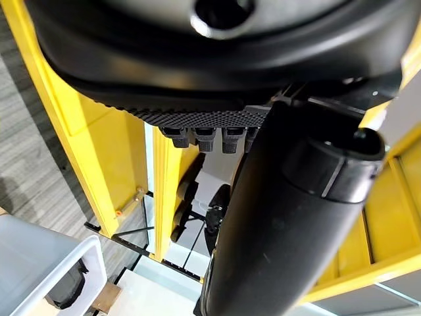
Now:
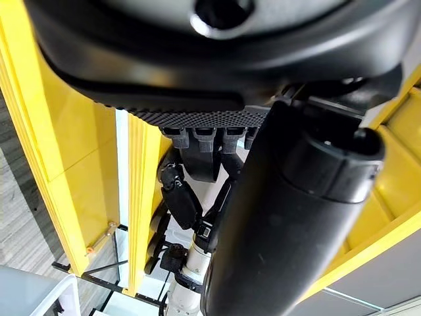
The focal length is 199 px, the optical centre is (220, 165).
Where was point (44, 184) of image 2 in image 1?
[66, 139]
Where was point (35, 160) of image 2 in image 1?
[54, 110]
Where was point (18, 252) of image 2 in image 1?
[49, 210]
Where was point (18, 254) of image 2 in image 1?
[49, 212]
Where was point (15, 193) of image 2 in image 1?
[41, 149]
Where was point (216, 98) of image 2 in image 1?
on the gripper
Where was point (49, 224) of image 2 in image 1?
[79, 184]
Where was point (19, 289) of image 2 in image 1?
[39, 247]
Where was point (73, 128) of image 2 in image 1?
hidden
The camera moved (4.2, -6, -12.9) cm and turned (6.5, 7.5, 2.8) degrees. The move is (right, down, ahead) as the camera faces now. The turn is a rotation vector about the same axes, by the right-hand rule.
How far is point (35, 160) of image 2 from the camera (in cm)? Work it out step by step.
Same point in image 1: (54, 110)
Lens distortion: small
Corrected for the turn = (54, 110) rotated by (-6.5, -7.5, -2.8) degrees = (7, 138)
Shift in x = 7 - 35 = -28 px
Pixels from centre = 7 - 220 = -213 px
Depth = (focal length × move right - pixels from centre × move ahead) / shift = (199 × 4.2 - (-213) × (-12.9)) / (-28) = (835.8 - 2747.7) / (-28) = -1911.9 / (-28) = 68.3 cm
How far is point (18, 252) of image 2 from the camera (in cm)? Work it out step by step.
Same point in image 1: (49, 210)
Lens distortion: too large to triangulate
Depth by eye ≈ 96.5 cm
